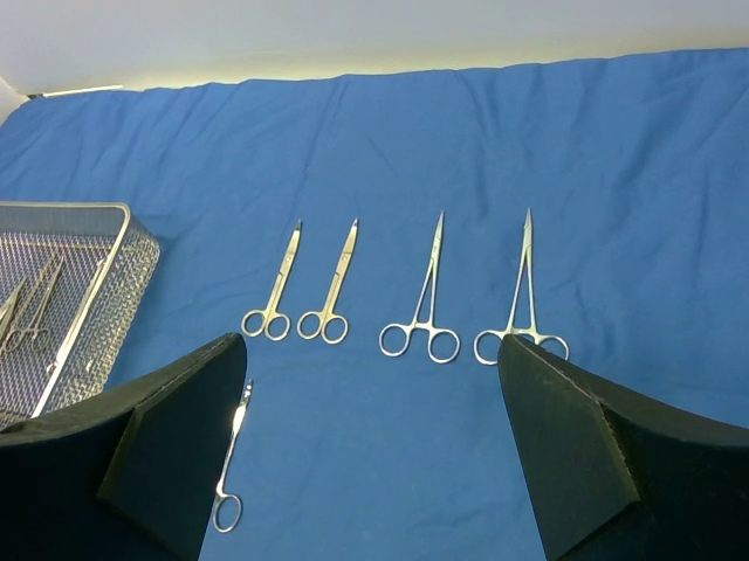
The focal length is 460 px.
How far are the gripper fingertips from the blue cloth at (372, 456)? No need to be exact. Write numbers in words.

twenty-six centimetres

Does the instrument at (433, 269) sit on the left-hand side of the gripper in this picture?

no

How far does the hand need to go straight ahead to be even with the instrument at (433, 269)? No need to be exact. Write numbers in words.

twenty-one centimetres

